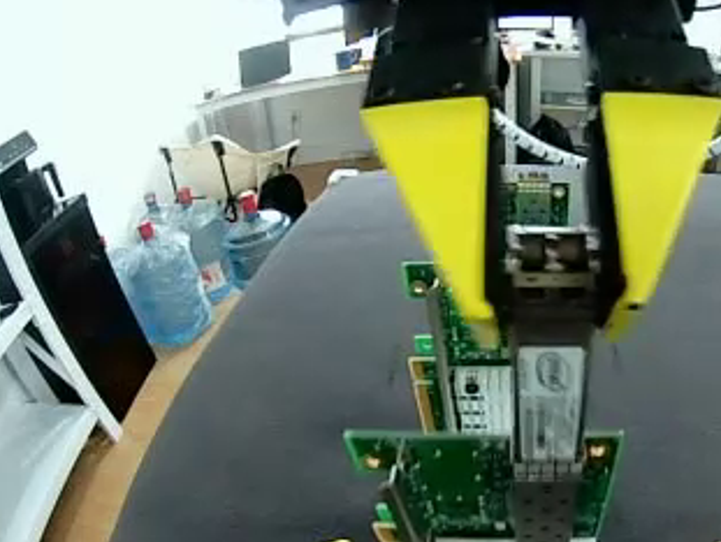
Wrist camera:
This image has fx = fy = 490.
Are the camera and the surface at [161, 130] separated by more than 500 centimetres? No
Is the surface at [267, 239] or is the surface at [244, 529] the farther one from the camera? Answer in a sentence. Between the surface at [244, 529] and the surface at [267, 239], the one that lies farther from the camera is the surface at [267, 239].
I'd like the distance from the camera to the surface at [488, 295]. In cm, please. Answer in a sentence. Seen from the camera, the surface at [488, 295] lies at a depth of 7.9 centimetres.
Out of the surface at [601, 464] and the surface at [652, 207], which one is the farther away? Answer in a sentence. Of the surface at [601, 464] and the surface at [652, 207], the more remote from the camera is the surface at [601, 464].
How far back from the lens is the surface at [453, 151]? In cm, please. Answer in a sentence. The surface at [453, 151] has a depth from the camera of 8.4 centimetres.
